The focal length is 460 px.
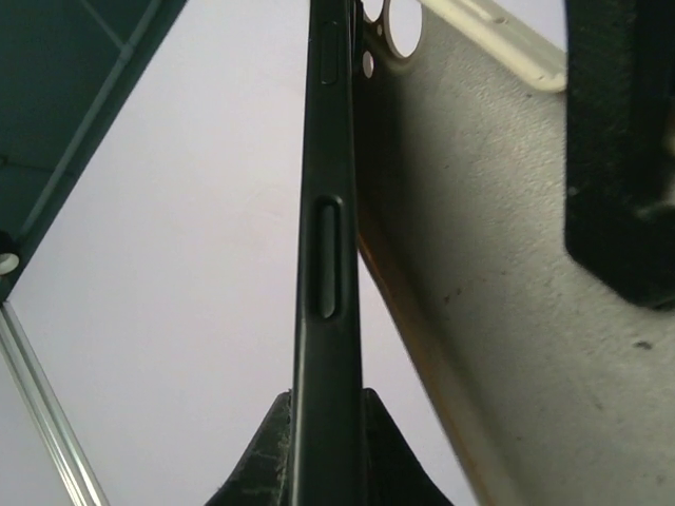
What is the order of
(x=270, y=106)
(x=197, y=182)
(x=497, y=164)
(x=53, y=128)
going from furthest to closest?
1. (x=53, y=128)
2. (x=197, y=182)
3. (x=270, y=106)
4. (x=497, y=164)

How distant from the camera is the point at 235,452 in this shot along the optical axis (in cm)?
50.4

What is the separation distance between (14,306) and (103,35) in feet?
3.330

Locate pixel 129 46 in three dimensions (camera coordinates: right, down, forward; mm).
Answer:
(-675, -667, 1434)

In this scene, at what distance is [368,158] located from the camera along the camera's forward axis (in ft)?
0.410

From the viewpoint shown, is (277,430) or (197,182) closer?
(277,430)

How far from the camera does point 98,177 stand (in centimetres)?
59.3

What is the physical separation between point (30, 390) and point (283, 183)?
51.9 cm

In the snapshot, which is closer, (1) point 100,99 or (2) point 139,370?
(2) point 139,370

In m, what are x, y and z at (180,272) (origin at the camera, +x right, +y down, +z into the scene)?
(-0.186, 0.023, 0.531)

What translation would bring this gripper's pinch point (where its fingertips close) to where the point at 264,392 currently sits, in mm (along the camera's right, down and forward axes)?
(-76, 115, 390)

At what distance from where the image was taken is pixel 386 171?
0.120 meters

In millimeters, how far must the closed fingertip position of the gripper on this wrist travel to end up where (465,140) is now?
65

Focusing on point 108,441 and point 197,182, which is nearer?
point 197,182

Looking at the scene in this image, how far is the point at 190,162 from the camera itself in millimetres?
519

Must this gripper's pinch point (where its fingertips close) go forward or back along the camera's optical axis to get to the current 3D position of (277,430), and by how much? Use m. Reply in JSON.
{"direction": "back", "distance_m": 0.024}

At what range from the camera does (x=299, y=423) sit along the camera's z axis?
0.203ft

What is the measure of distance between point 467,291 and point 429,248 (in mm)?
14

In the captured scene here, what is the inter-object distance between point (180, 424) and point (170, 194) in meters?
0.277

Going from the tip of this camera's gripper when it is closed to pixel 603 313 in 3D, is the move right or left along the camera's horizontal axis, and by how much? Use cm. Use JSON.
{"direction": "right", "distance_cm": 4.8}

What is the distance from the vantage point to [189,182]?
521 mm

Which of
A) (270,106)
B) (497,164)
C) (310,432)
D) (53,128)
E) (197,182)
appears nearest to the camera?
(310,432)

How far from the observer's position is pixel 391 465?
0.062 m

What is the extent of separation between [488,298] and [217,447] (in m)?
0.499

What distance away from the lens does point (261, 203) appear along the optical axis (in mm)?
478

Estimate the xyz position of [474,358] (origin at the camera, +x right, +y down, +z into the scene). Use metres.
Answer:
(0.030, 0.023, 0.102)

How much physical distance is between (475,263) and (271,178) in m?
0.392
